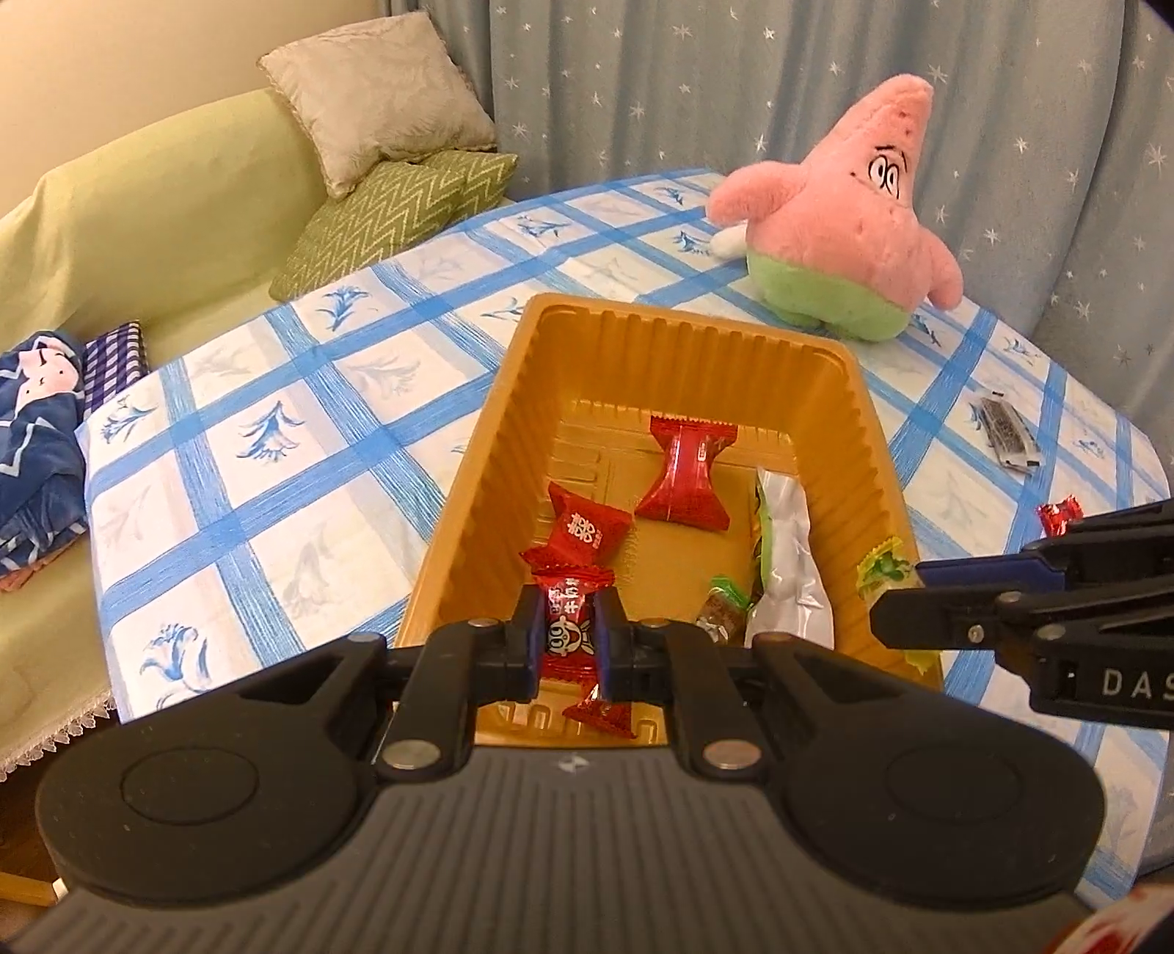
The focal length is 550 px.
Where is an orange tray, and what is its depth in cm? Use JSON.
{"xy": [585, 376], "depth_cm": 35.1}
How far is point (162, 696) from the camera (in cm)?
20.5
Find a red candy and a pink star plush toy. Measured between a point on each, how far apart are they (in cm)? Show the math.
Red candy: at (682, 494), depth ≈ 28.5 cm
Pink star plush toy: at (837, 243), depth ≈ 35.2 cm
Difference in the image plane ≈ 23.0 cm
Depth difference = 35.2 - 28.5 = 6.7 cm
Straight-line distance = √(difference in the image plane² + depth difference²) = √(23.0² + 6.7²) = 24.0 cm
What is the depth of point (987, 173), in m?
0.444
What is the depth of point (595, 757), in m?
0.059
